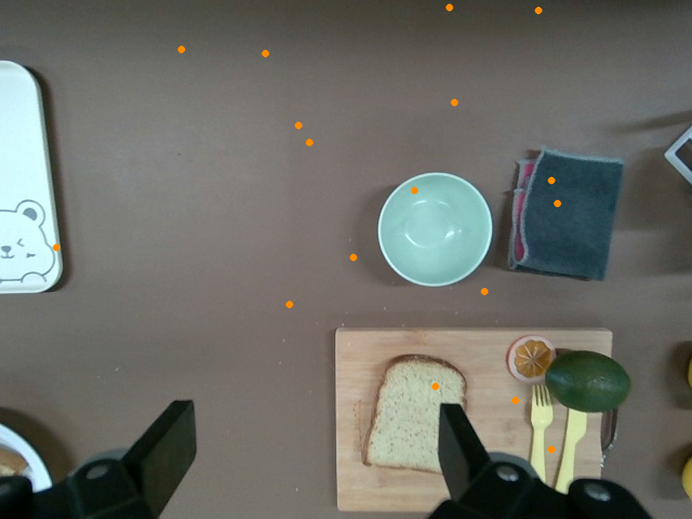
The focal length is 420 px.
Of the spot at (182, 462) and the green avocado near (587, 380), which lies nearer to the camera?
the spot at (182, 462)

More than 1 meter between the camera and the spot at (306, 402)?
no

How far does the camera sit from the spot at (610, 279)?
0.497 meters

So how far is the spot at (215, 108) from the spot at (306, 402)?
0.371 meters

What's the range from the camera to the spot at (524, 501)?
0.096 meters

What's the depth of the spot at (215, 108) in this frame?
0.481 meters

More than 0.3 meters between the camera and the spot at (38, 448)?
yes

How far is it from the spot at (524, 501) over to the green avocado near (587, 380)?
0.412 meters

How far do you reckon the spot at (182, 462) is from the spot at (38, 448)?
0.560 meters

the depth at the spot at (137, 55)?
0.475 meters

